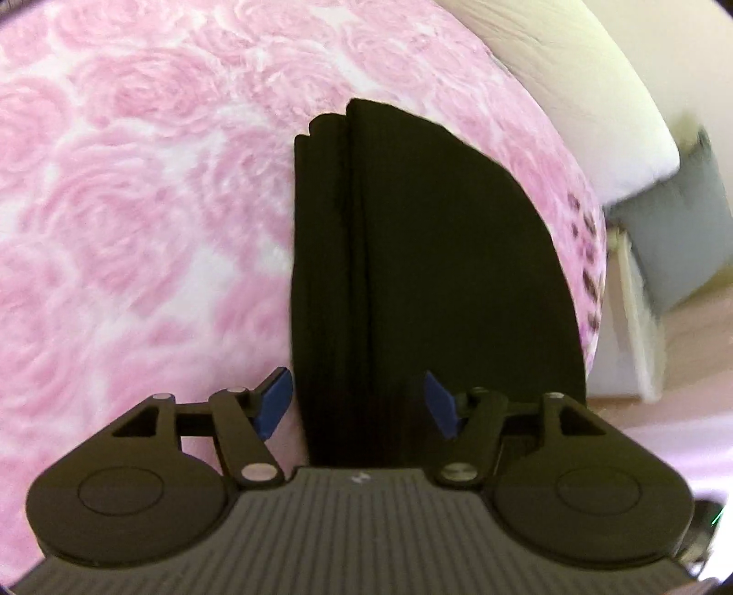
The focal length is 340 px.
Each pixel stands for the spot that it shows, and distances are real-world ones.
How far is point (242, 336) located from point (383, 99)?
281 millimetres

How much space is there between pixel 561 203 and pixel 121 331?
56.9 centimetres

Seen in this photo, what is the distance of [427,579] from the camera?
38 millimetres

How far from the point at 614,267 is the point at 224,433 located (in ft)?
2.69

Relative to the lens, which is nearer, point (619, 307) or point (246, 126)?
point (246, 126)

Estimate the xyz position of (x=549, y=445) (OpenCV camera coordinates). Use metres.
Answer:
(0.042, 0.033, 0.065)

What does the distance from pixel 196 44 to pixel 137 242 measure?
209mm

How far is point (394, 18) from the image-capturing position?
38.3 cm

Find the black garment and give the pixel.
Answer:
[412,275]

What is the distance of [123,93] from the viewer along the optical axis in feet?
0.59

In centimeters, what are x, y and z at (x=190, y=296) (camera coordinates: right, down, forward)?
(-10.8, -0.3, 19.2)

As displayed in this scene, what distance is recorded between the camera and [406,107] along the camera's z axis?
0.33m

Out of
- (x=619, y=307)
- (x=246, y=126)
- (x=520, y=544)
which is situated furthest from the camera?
(x=619, y=307)

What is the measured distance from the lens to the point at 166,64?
203 mm

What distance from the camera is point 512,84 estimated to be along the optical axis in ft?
1.65

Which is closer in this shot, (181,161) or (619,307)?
(181,161)

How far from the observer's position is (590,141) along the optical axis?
21.47 inches

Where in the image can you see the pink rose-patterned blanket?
(138, 206)

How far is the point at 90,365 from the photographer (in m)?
0.14
